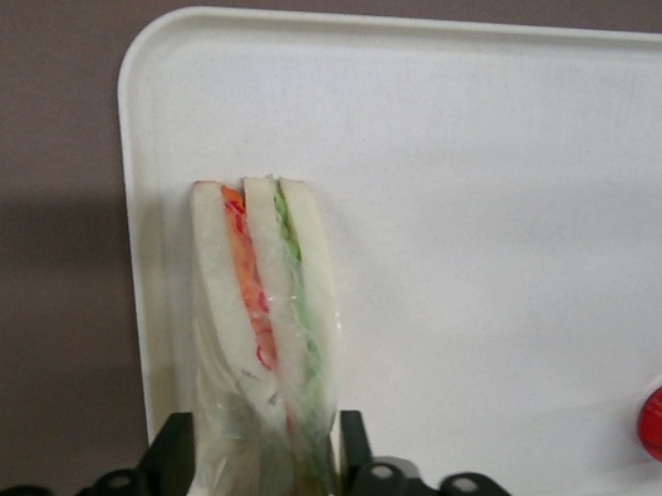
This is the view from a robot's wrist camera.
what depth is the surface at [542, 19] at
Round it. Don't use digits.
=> twenty-three centimetres
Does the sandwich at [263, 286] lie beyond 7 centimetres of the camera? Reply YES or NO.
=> YES
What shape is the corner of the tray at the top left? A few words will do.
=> Smoothly rounded
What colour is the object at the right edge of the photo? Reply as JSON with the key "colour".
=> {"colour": "red"}
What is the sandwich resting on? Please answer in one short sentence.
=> The sandwich is resting on a tray.
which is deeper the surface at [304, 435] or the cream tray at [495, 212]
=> the cream tray at [495, 212]
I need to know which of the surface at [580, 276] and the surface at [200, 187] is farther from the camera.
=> the surface at [580, 276]
